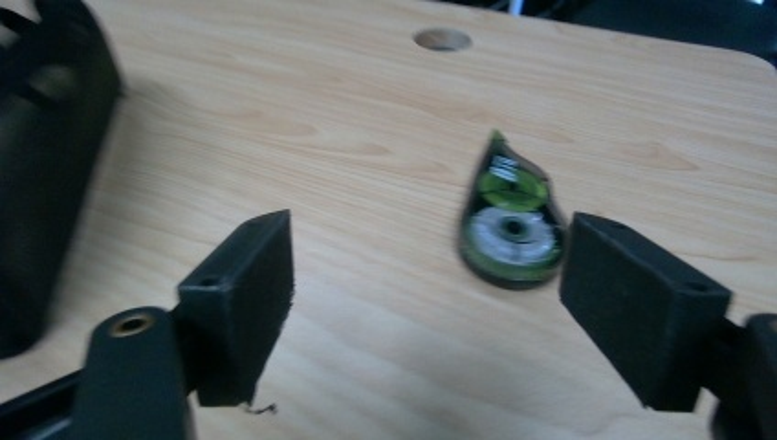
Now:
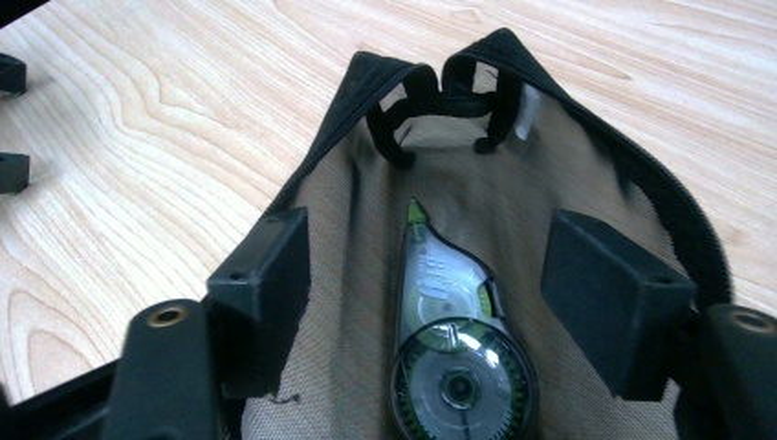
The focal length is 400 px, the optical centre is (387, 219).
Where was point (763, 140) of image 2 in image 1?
[294, 76]
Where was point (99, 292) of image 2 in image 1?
out of view
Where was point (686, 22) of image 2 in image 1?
[279, 33]
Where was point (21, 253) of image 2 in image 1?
out of view
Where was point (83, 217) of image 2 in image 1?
out of view
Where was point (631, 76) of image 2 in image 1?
[235, 56]
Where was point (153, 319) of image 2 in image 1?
on the gripper
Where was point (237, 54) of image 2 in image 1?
out of view
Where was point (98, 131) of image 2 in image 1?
out of view
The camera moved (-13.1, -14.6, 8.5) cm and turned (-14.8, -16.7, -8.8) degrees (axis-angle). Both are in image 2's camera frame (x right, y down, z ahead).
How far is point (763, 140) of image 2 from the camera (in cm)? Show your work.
Same point in image 1: (294, 76)
Lens distortion: small
Corrected for the turn = (294, 76) rotated by (14.8, 16.7, 8.8) degrees = (442, -57)
Disparity in x = 442 − 763 = -321 px
Pixels from centre = 442 − 387 = 55 px
Depth = (focal length × move right − pixels from centre × move ahead) ÷ disparity = (400 × (-13.1) − 55 × 8.5) ÷ (-321) = (-5240 − 467.5) ÷ (-321) = -5707.5 ÷ (-321) = 17.8 cm
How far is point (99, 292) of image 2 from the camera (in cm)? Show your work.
Same point in image 1: out of view, so can't triangulate
Depth by eye ≈ 18.5 cm
